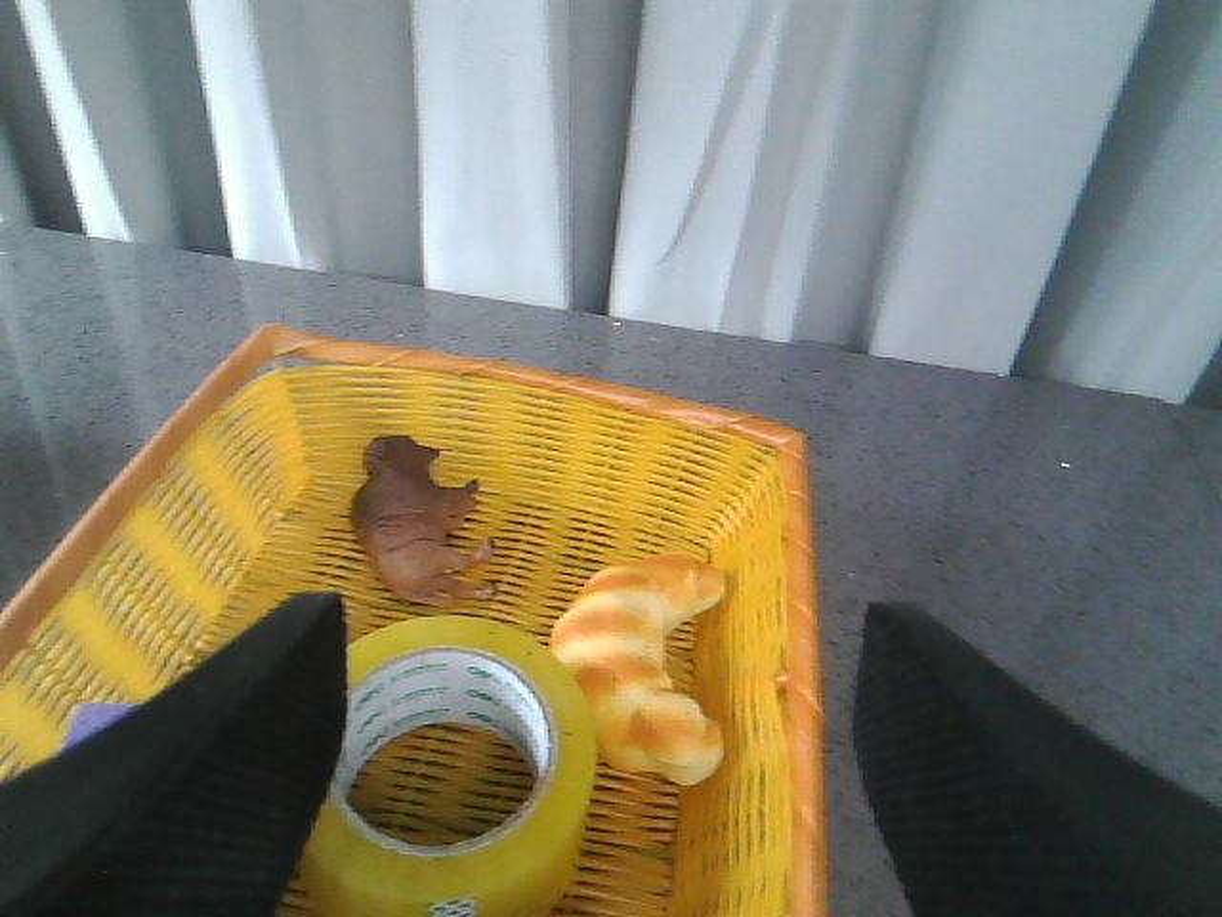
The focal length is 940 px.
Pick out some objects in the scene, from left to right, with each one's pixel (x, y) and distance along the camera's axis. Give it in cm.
1. yellow box: [237, 505], 44.1 cm
2. brown toy animal: [403, 518], 44.2 cm
3. yellow tape roll: [413, 673], 36.6 cm
4. croissant: [611, 637], 38.8 cm
5. white curtain: [1033, 188], 56.2 cm

